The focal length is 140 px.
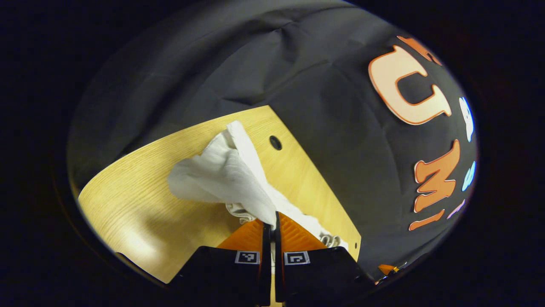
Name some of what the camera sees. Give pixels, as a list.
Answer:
- desk (140,204)

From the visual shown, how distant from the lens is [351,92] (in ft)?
1.120

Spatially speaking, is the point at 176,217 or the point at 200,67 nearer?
the point at 176,217

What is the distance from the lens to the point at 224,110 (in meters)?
0.415

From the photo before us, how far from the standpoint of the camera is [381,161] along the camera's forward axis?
0.379 metres

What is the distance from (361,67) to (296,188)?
0.489 metres

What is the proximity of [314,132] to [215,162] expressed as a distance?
0.404 metres

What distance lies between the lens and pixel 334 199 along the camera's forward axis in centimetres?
54.3

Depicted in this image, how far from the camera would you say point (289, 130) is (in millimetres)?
533

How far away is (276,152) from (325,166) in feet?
0.833

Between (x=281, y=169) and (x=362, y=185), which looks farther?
(x=362, y=185)

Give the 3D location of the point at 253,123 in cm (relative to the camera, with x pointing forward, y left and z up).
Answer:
(38.9, 5.5, 11.0)

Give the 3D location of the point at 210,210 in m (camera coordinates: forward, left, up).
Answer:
(0.172, 0.092, -0.091)

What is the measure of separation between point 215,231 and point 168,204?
0.080 metres

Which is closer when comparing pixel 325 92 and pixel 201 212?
pixel 201 212

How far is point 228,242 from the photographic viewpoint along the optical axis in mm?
72

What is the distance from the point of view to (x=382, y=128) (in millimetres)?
329

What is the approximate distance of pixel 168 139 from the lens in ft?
0.585
